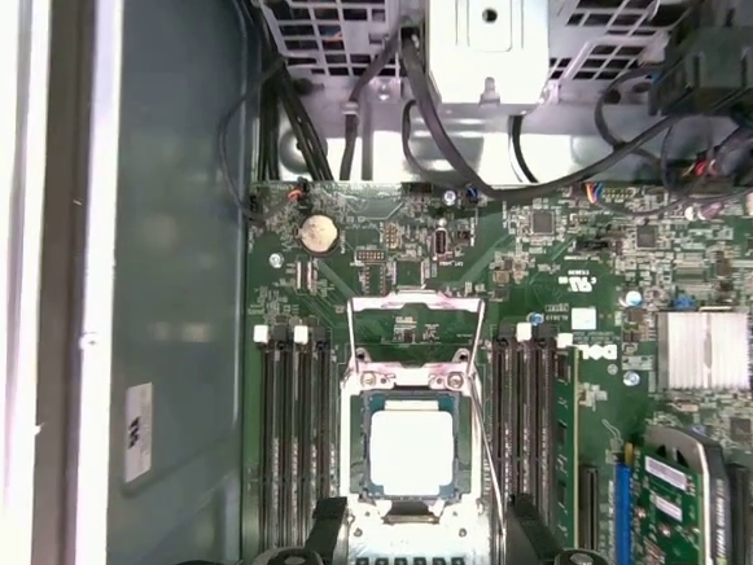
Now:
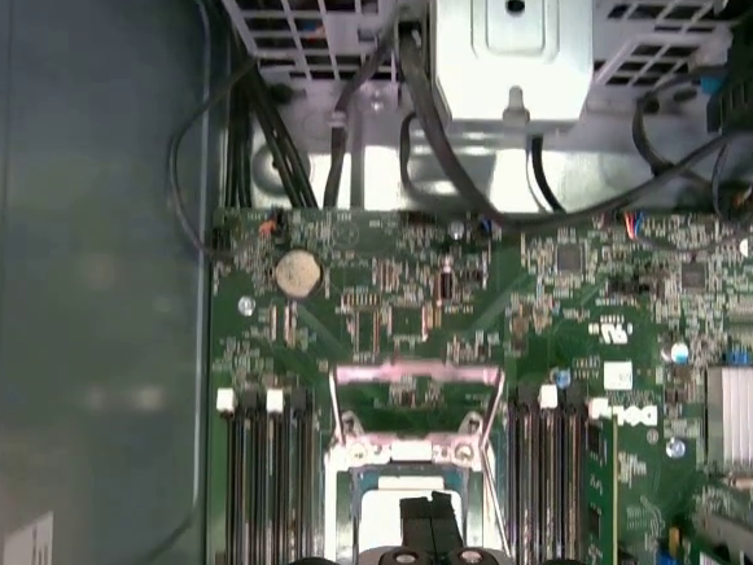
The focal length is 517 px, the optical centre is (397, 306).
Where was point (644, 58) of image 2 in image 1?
[603, 57]
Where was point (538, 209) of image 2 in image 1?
[518, 182]
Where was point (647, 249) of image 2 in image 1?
[608, 214]
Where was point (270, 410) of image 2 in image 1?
[296, 342]
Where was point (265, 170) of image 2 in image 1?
[289, 151]
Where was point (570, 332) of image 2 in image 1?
[544, 282]
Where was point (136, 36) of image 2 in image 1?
[198, 40]
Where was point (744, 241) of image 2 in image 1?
[689, 208]
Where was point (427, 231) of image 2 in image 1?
[425, 199]
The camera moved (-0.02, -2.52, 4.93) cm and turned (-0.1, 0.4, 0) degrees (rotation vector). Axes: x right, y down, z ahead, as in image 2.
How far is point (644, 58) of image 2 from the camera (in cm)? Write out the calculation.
In image 1: (603, 57)
Lens distortion: small
Without the rotation = (603, 57) rotated by (0.1, -0.4, 0) degrees = (599, 57)
Shift in x = 599 - 644 = -45 px
Pixels from centre = 599 - 397 = 202 px
Depth = (focal length * move right - pixels from centre * move ahead) / shift = (517 * (-0.02) - 202 * 4.93) / (-45) = (-10.34 - 995.86) / (-45) = -1006.2 / (-45) = 22.4 cm
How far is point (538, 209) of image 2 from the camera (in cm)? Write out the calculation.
In image 1: (518, 182)
Lens distortion: small
Without the rotation = (518, 182) rotated by (0.1, -0.4, 0) degrees = (514, 181)
Shift in y = 181 - 209 = -28 px
Pixels from centre = 181 - 306 = -125 px
Depth = (focal length * move down - pixels from centre * move ahead) / shift = (517 * (-2.52) - (-125) * 4.93) / (-28) = (-1302.84 - (-616.25)) / (-28) = -686.59 / (-28) = 24.5 cm
